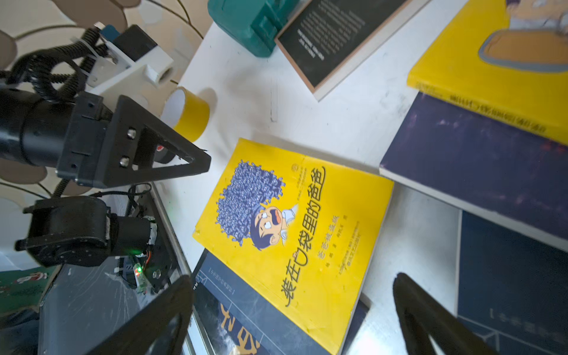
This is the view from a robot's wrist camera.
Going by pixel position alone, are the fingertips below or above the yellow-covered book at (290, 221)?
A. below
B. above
A.
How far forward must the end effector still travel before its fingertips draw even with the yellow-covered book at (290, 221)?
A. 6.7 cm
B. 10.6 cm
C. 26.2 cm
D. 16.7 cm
B.
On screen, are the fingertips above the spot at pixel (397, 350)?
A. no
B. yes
B.
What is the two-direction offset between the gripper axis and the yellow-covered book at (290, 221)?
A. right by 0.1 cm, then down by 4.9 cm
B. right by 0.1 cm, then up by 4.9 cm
A.
